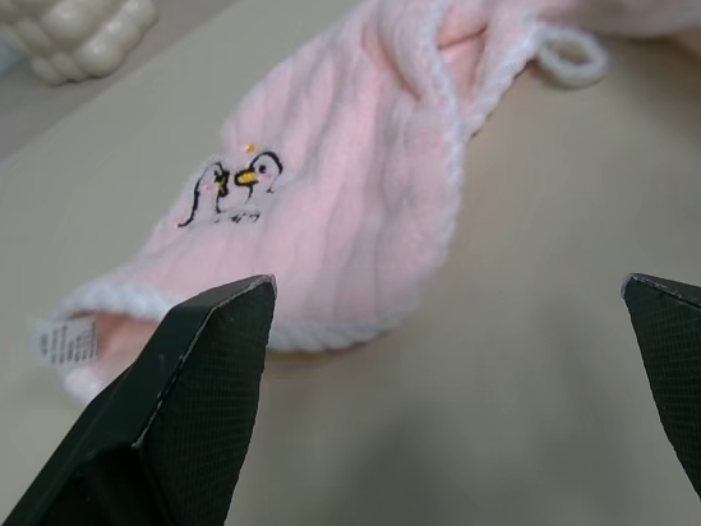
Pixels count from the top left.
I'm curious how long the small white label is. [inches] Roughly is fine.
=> 1 in
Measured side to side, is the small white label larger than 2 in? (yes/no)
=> No
